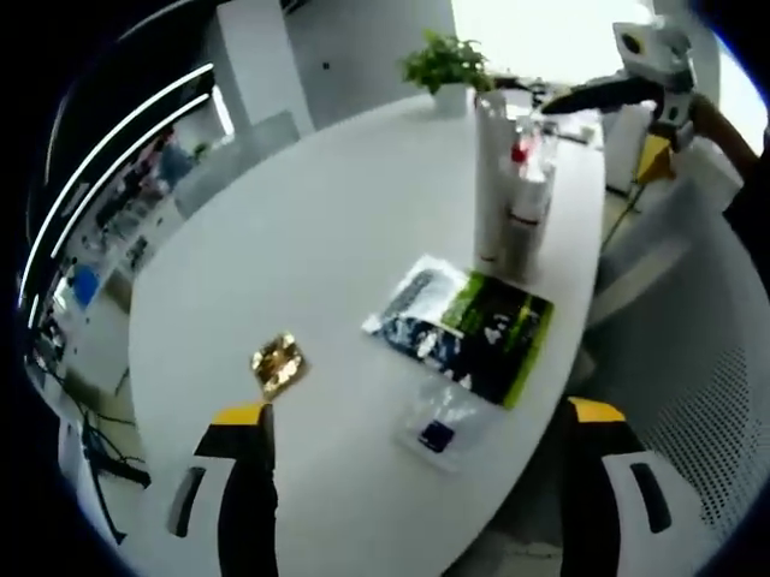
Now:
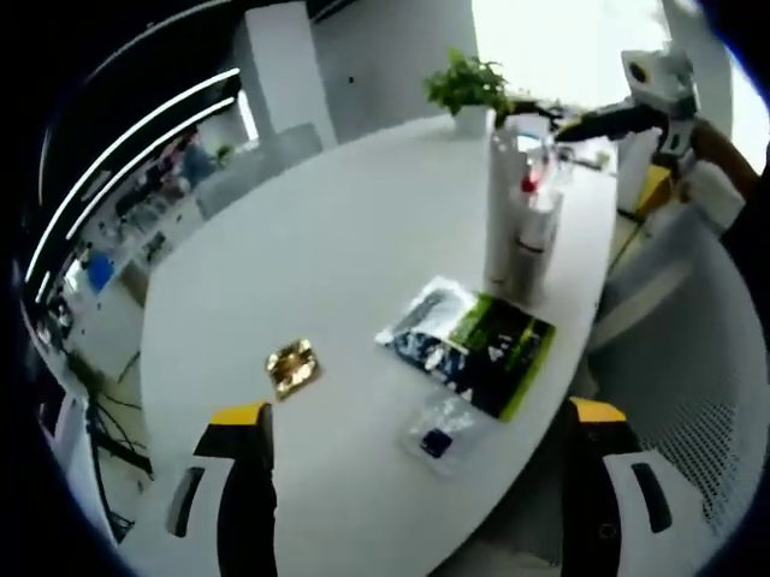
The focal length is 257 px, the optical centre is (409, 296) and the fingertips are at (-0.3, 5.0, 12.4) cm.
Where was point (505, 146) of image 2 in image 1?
[495, 113]
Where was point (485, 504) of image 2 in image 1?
[495, 497]
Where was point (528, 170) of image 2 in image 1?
[518, 138]
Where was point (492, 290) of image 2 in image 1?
[484, 268]
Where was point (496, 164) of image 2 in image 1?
[485, 132]
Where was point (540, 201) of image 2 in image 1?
[531, 171]
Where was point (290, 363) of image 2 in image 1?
[275, 360]
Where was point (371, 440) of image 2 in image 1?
[366, 438]
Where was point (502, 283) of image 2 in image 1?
[494, 260]
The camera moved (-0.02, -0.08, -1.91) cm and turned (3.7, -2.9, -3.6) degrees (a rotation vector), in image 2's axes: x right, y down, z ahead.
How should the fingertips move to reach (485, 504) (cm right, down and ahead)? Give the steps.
Same point in image 1: (495, 497)
Lens distortion: large, but it mostly cancels out here
Corrected for the turn = (495, 497) rotated by (-3.7, 2.9, 3.6) degrees = (501, 535)
Shift in y = 535 − 504 = 31 px
Pixels from centre = 535 − 296 = 239 px
Depth = (focal length × move down − pixels from centre × move ahead) ÷ shift = (257 × (-0.08) − 239 × (-1.91)) ÷ 31 = (-20.56 − (-456.49)) ÷ 31 = 435.93 ÷ 31 = 14.1 cm
Right of the camera ≈ 5.7 cm
Down from the camera ≈ 15.9 cm
From the fingertips = (right, down, depth) − fingertips = (5.7, 15.9, 14.1) − (-0.3, 5.0, 12.4) = (6.0, 10.9, 1.7) cm
Would the fingertips close on that exact spot? no
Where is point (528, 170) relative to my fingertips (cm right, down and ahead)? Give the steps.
Same point in image 1: (518, 138)
Lens distortion: too large to triangulate
Estimated depth ≈ 20.9 cm
Right of the camera ≈ 11.6 cm
Down from the camera ≈ -12.3 cm
From the fingertips = (right, down, depth) − fingertips = (11.6, -12.3, 20.9) − (-0.3, 5.0, 12.4) = (11.9, -17.3, 8.5) cm
Would the fingertips close on that exact spot? no
